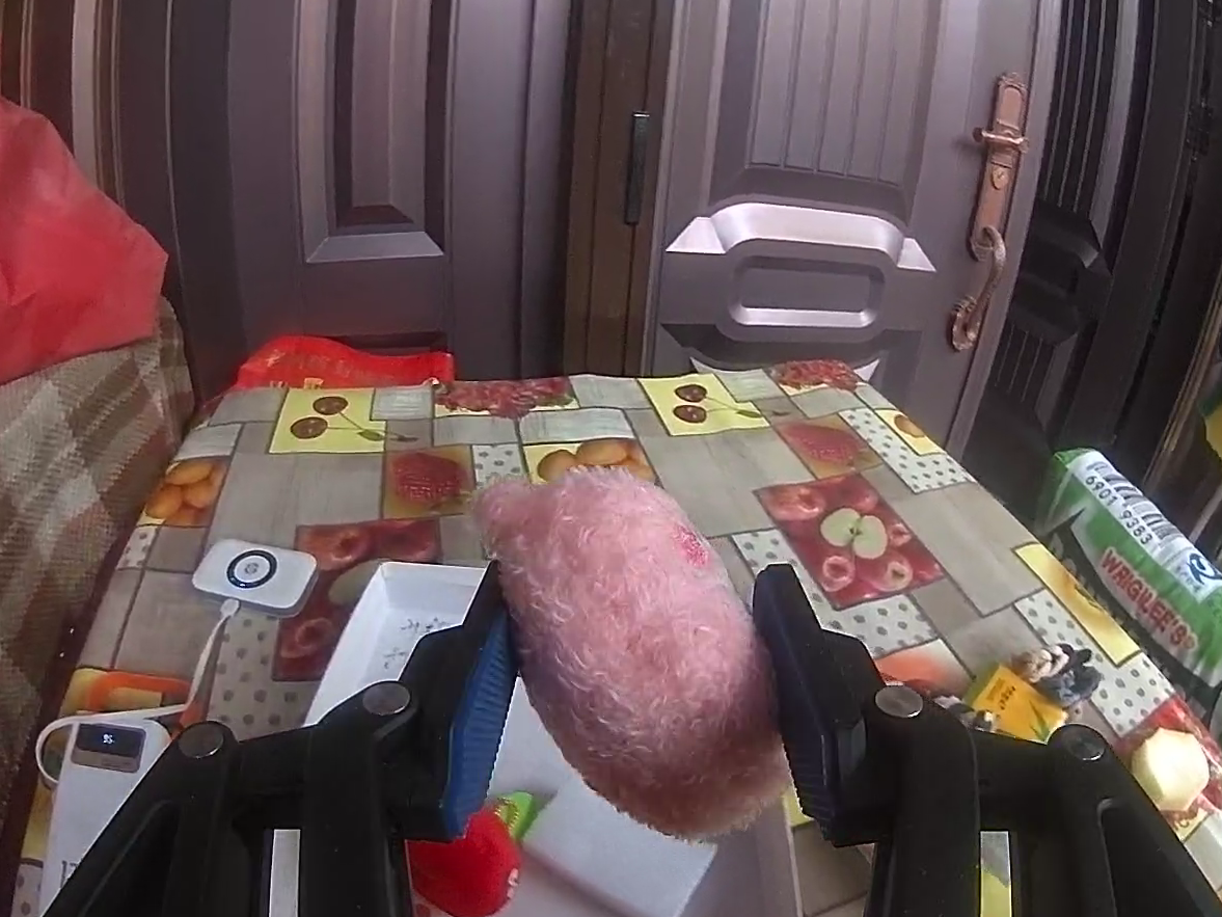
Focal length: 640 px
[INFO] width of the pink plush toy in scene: 38 millimeters
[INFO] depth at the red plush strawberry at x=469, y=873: 220 millimeters
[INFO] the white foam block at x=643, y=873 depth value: 260 millimeters
